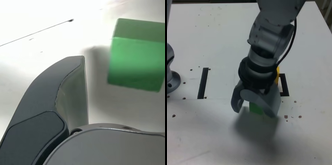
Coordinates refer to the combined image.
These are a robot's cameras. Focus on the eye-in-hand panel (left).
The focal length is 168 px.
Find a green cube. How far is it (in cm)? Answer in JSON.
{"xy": [142, 55], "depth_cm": 10.8}
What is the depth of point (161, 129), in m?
0.199
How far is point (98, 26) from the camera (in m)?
0.148
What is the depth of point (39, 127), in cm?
6.8
